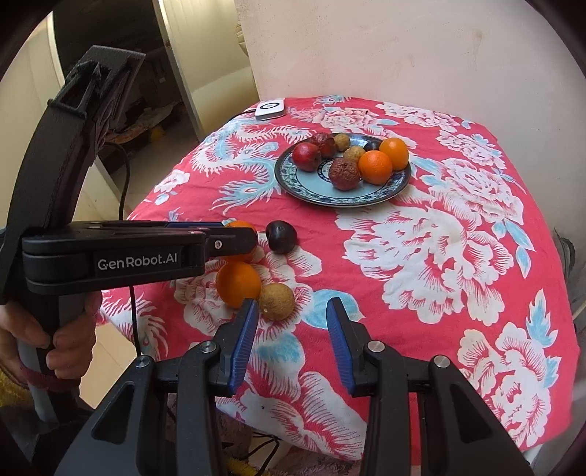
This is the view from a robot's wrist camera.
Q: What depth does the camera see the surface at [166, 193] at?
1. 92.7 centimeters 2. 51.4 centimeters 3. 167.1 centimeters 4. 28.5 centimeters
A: 4
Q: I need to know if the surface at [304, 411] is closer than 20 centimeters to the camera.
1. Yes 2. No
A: 1
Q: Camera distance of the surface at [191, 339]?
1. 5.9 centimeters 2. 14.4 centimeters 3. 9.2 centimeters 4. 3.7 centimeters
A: 2
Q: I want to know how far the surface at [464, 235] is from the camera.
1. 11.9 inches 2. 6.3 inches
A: 2
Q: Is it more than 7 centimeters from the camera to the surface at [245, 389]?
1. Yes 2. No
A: 1
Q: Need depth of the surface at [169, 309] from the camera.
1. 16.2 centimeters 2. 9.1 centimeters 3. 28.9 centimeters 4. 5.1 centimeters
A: 1
